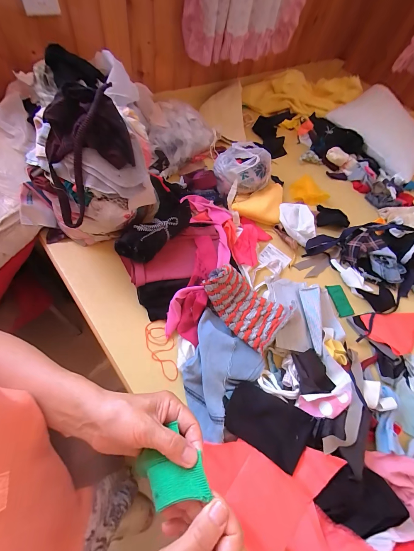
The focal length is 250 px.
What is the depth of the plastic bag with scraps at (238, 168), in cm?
89.5
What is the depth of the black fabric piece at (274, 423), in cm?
54.1
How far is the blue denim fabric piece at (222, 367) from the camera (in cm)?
57.5
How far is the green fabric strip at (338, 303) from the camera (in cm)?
76.6
